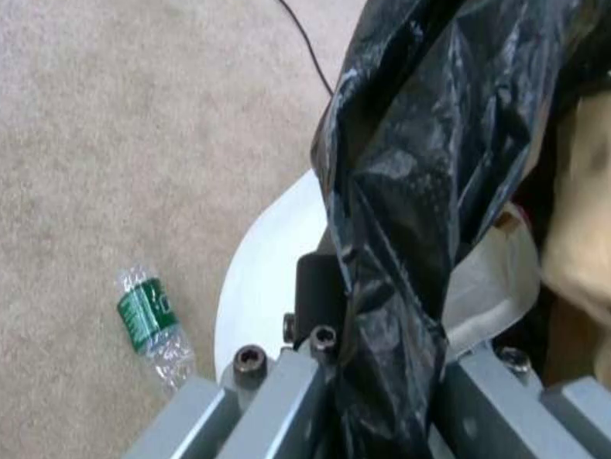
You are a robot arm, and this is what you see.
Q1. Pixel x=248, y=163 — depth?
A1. 698 mm

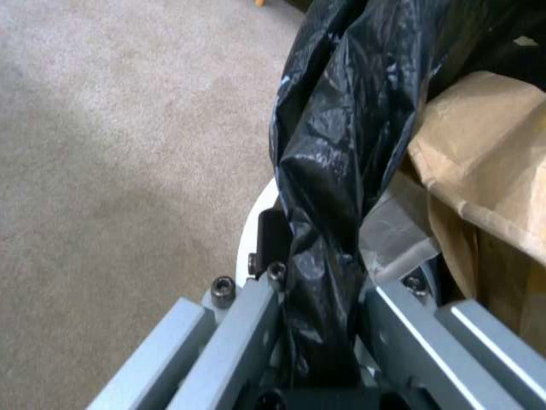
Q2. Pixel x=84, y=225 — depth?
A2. 538 mm

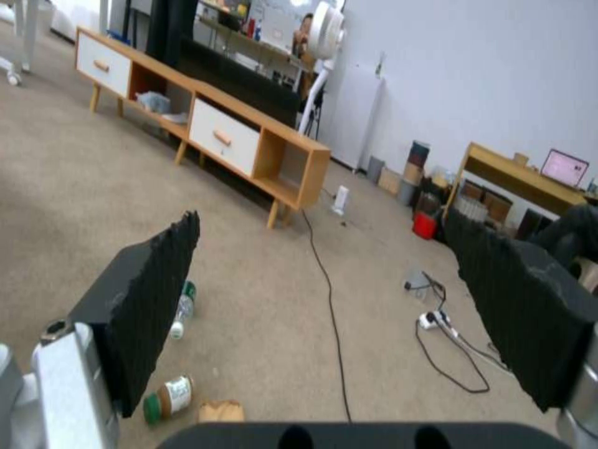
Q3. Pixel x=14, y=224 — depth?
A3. 910 mm

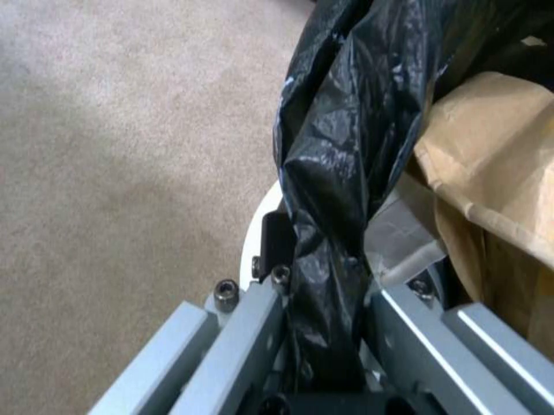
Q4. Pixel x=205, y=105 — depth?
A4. 762 mm

